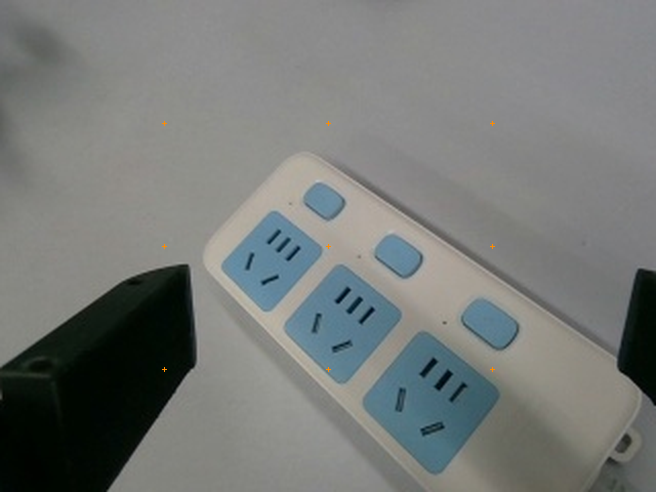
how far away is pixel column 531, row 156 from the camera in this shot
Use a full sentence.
From the viewpoint of this photo, pixel column 531, row 156 is 0.197 m away.
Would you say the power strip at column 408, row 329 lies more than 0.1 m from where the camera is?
Yes.
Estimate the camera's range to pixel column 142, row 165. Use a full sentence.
The camera sees pixel column 142, row 165 at a depth of 0.278 m.
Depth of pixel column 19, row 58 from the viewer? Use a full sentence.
Relative to the camera, pixel column 19, row 58 sits at a depth of 0.377 m.
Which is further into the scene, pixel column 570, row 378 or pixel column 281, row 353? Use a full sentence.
Checking pixel column 570, row 378 against pixel column 281, row 353, the farther from the camera turns out to be pixel column 281, row 353.
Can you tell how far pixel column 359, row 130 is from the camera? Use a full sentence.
The camera sees pixel column 359, row 130 at a depth of 0.235 m.
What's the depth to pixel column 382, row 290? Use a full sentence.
From where the picture was taken, pixel column 382, row 290 is about 0.165 m away.
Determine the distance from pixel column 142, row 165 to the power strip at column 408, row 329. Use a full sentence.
The distance separating pixel column 142, row 165 and the power strip at column 408, row 329 is roughly 0.202 m.
